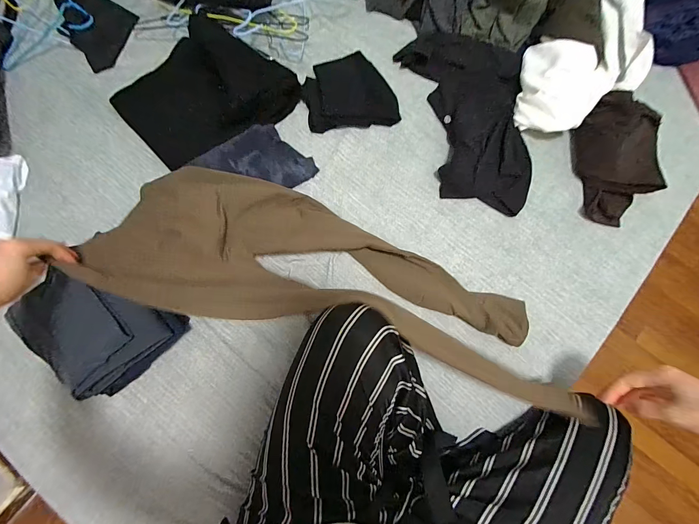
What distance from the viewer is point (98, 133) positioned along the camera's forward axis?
0.653 m

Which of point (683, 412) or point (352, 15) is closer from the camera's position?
point (683, 412)

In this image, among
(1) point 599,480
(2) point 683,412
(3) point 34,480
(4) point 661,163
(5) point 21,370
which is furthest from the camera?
(4) point 661,163

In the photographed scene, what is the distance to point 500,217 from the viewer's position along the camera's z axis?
0.606 m

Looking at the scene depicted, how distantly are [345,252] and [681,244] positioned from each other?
1154mm

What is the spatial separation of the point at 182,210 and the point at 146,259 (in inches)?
3.97

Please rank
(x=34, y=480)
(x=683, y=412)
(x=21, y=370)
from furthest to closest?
1. (x=21, y=370)
2. (x=34, y=480)
3. (x=683, y=412)

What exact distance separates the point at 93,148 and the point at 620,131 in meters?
1.021

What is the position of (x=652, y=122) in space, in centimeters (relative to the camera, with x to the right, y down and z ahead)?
(55.4, -25.5, 57.5)

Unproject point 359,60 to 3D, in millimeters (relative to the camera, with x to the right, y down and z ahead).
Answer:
(20, -409, 638)

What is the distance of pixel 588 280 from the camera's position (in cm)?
58.3

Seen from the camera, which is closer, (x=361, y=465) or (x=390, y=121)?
(x=361, y=465)

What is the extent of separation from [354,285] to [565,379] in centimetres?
40.8

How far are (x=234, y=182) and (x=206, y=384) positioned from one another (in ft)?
1.173

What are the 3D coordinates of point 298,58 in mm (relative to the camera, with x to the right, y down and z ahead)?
(-111, -443, 684)

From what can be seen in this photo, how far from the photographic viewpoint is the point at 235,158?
0.591 meters

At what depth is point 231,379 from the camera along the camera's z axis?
55.1 centimetres

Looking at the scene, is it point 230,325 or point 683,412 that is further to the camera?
point 230,325

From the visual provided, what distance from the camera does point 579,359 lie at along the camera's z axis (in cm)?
56.1

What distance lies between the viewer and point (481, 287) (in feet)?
1.910

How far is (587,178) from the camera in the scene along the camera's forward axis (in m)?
0.608

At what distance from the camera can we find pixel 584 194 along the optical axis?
0.613 m

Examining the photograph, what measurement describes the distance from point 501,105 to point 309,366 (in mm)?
619
